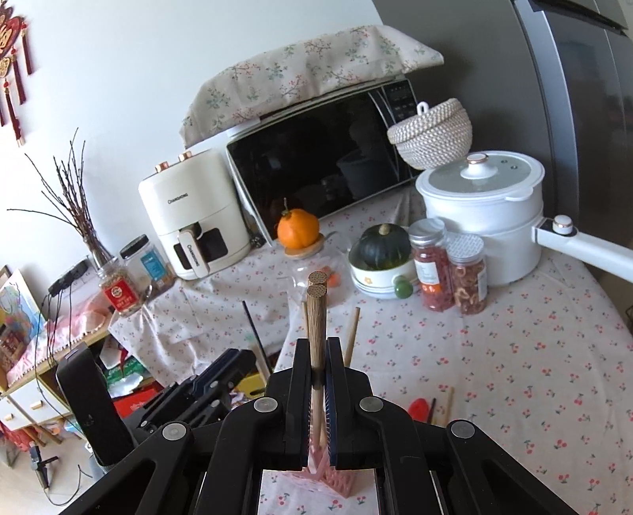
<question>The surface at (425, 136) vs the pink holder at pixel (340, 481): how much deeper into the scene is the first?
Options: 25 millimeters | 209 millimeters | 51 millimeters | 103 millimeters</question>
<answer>209 millimeters</answer>
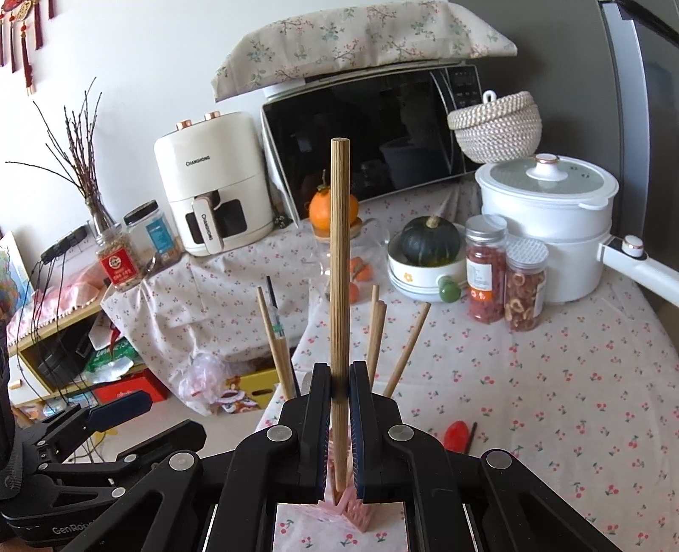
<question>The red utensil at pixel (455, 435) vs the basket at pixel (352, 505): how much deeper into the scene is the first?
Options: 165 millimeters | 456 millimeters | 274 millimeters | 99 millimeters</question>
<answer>99 millimeters</answer>
